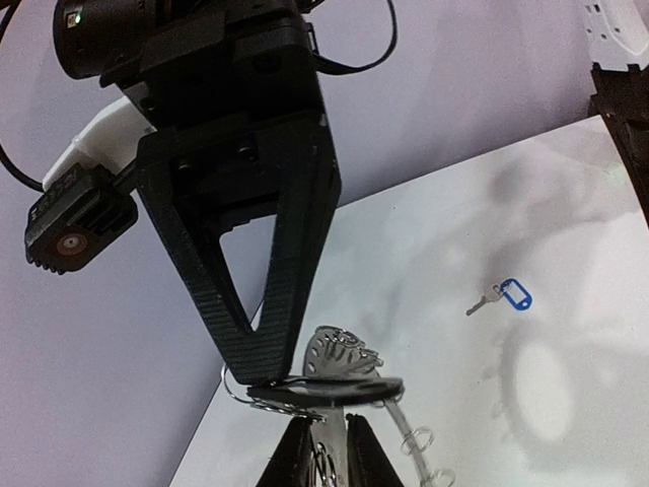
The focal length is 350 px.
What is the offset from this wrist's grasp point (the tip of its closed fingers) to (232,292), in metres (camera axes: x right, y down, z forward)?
(-0.030, -0.039, 0.013)

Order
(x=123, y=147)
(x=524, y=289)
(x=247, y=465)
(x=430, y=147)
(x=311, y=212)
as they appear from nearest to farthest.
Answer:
(x=311, y=212) < (x=123, y=147) < (x=524, y=289) < (x=247, y=465) < (x=430, y=147)

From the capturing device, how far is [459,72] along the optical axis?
515 millimetres

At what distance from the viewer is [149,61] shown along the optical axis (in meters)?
0.081

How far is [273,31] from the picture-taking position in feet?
0.258

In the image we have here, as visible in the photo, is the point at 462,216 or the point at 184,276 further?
the point at 462,216

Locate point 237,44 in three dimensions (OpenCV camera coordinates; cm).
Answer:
(-2.2, -5.3, 7.9)

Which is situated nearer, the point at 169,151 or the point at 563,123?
the point at 169,151

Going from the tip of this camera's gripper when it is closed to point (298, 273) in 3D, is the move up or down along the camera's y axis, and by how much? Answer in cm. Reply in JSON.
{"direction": "up", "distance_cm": 4.6}

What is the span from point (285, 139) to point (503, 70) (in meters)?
0.562

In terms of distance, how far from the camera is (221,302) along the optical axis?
97 mm

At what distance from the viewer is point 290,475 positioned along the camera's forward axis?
62 mm

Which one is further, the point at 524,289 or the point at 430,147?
the point at 430,147

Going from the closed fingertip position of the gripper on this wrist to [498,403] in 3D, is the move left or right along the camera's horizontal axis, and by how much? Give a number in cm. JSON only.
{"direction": "right", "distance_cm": 16.5}

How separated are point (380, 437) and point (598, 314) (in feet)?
0.849

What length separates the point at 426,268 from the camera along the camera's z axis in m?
0.475

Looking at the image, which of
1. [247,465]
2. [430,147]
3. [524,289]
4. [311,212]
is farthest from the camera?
[430,147]

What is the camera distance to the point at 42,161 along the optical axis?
0.497 m

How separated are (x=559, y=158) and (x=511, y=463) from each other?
0.406 metres

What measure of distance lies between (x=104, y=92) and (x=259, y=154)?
0.729 m

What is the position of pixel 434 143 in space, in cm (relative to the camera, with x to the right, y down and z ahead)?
(22.6, -20.1, 64.4)

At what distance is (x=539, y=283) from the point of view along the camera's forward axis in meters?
0.326

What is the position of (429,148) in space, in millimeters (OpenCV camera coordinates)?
(218, -193, 657)

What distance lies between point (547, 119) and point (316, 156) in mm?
609

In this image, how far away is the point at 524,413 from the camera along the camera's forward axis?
24.9cm

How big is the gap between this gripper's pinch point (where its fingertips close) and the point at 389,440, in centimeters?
28.9

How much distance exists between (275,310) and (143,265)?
2.016 ft
